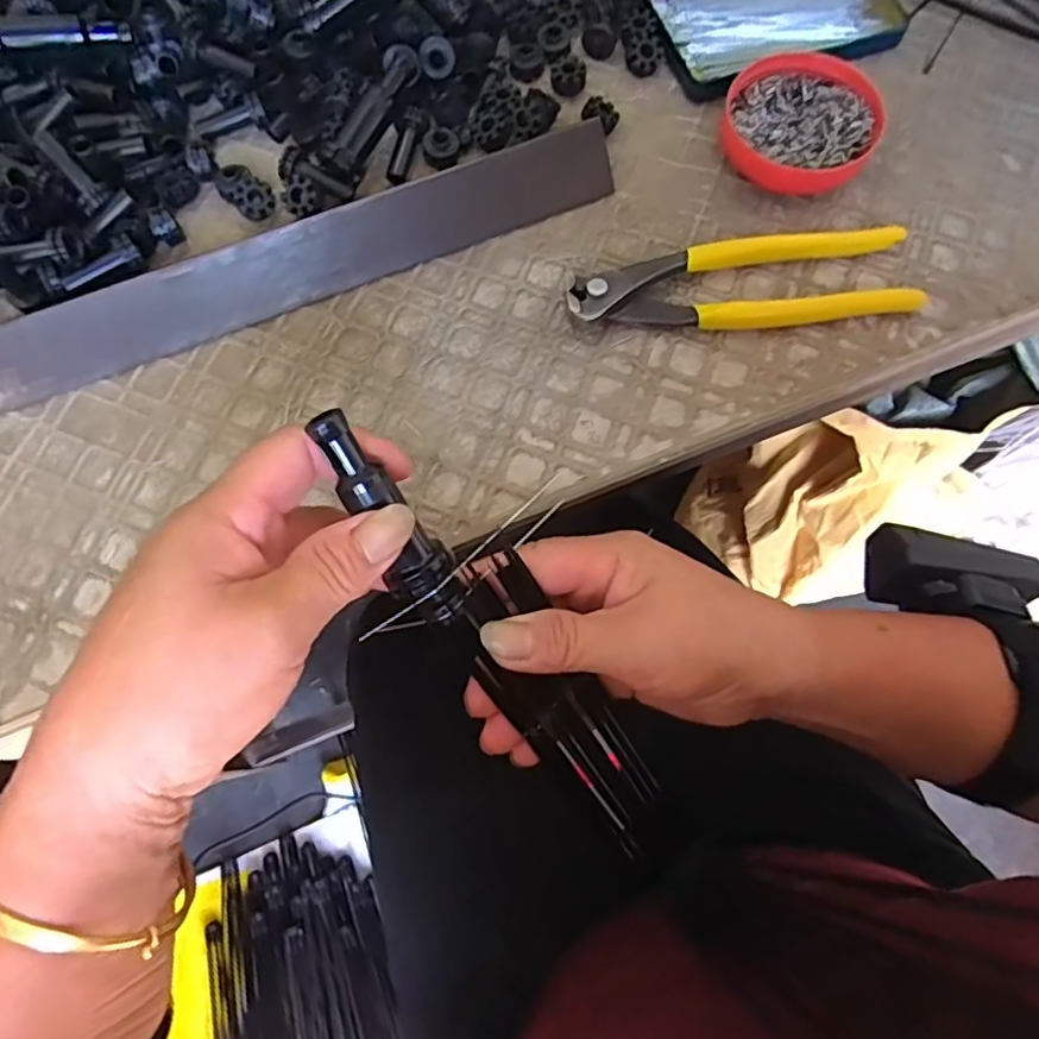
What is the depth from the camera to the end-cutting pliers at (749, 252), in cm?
33.2
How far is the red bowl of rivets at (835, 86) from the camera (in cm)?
35.4
